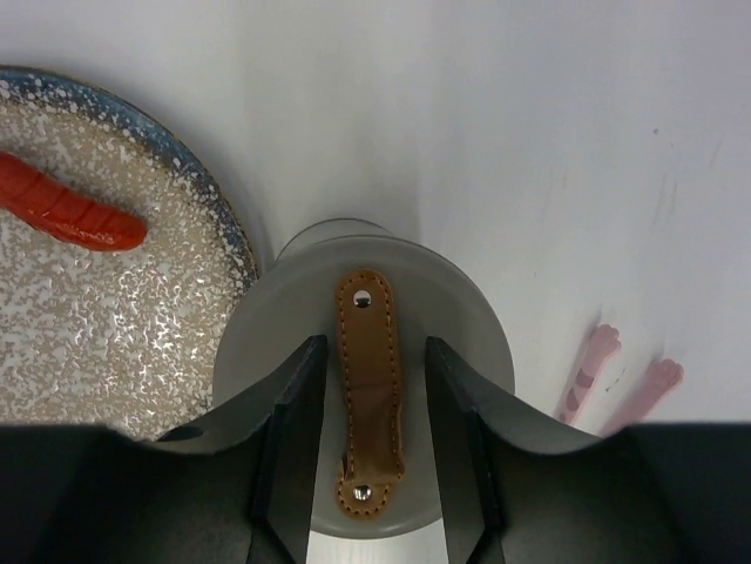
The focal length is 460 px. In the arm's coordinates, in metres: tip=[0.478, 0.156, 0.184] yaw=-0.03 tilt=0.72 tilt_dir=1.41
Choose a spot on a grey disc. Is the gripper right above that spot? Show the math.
Grey disc: pixel (288, 308)
Spot straight below the gripper: (374, 346)
Offset right in the picture ≈ -0.028 m
Offset up in the picture ≈ 0.012 m
Picture right, in the arm's axes = (cos(yaw), sin(yaw)) = (cos(-0.03), sin(-0.03)) = (1.000, -0.030)
Picture up, in the arm's axes = (-sin(yaw), cos(yaw)) = (0.030, 1.000)
Move = offset right × picture right + offset up × picture up = -0.028 × (1.000, -0.030) + 0.012 × (0.030, 1.000) = (-0.028, 0.013) m
Goal = tip + move = (0.478, 0.156) + (-0.028, 0.013) = (0.450, 0.169) m
Length of the move = √((-0.028)² + 0.013²) = 0.031 m
Lined up (within 0.02 m)? 0.031 ≥ 0.02, so no
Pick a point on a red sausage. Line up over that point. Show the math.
Red sausage: pixel (85, 222)
Spot straight below the gripper: (374, 346)
Offset right in the picture ≈ -0.152 m
Offset up in the picture ≈ 0.038 m
Picture right, in the arm's axes = (cos(yaw), sin(yaw)) = (cos(-0.03), sin(-0.03)) = (1.000, -0.030)
Picture up, in the arm's axes = (-sin(yaw), cos(yaw)) = (0.030, 1.000)
Move = offset right × picture right + offset up × picture up = -0.152 × (1.000, -0.030) + 0.038 × (0.030, 1.000) = (-0.151, 0.043) m
Goal = tip + move = (0.478, 0.156) + (-0.151, 0.043) = (0.327, 0.199) m
Length of the move = √((-0.151)² + 0.043²) = 0.157 m
Lined up to begin with (within 0.02 m)? 0.157 ≥ 0.02, so no
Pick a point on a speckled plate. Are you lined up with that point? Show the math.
Speckled plate: pixel (110, 335)
Spot straight below the gripper: (374, 346)
Offset right in the picture ≈ -0.158 m
Offset up in the picture ≈ -0.035 m, after correcting for the viewing angle (in raw pixels, the point is above the landing spot)
Picture right, in the arm's axes = (cos(yaw), sin(yaw)) = (cos(-0.03), sin(-0.03)) = (1.000, -0.030)
Picture up, in the arm's axes = (-sin(yaw), cos(yaw)) = (0.030, 1.000)
Move = offset right × picture right + offset up × picture up = -0.158 × (1.000, -0.030) + (-0.035) × (0.030, 1.000) = (-0.159, -0.030) m
Goal = tip + move = (0.478, 0.156) + (-0.159, -0.030) = (0.319, 0.126) m
Length of the move = √((-0.159)² + (-0.030)²) = 0.162 m
Lined up (within 0.02 m)? 0.162 ≥ 0.02, so no
